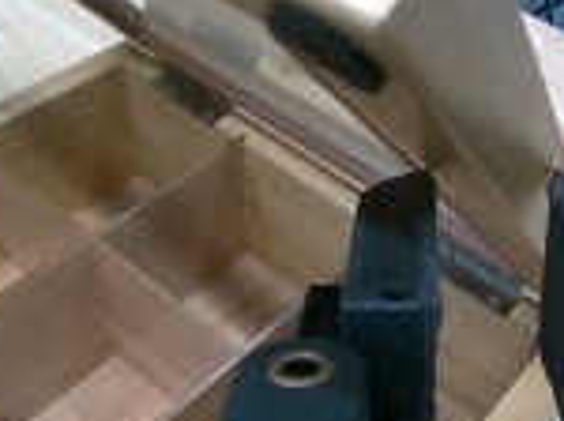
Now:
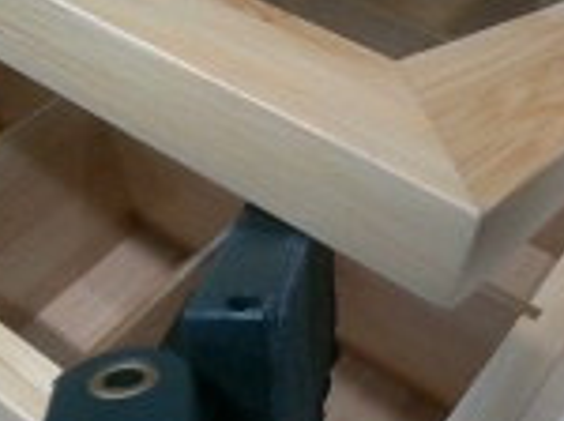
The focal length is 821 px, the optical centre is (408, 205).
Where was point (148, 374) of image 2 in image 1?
on the gripper
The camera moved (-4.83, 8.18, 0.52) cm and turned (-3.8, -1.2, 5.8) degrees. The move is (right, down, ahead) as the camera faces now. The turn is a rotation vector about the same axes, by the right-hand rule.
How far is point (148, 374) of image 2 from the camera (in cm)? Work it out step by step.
Same point in image 1: it moves with the camera, so can't triangulate
Depth: about 6.7 cm
